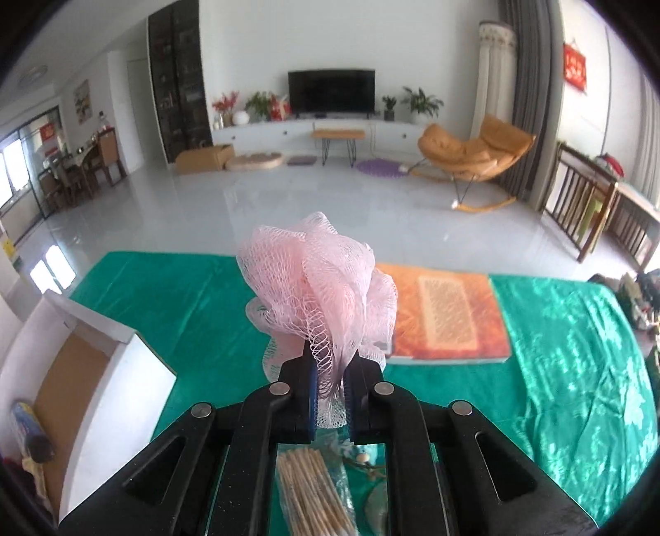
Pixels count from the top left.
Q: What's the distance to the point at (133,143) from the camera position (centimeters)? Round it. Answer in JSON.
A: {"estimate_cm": 277}
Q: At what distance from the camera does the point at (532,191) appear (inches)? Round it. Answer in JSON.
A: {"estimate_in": 67}
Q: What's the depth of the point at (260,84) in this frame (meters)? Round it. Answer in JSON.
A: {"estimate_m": 2.17}
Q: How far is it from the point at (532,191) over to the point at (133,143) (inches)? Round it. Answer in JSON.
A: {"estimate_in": 205}
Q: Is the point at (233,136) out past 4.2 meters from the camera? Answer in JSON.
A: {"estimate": false}
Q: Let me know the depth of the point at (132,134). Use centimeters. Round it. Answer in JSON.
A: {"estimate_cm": 268}
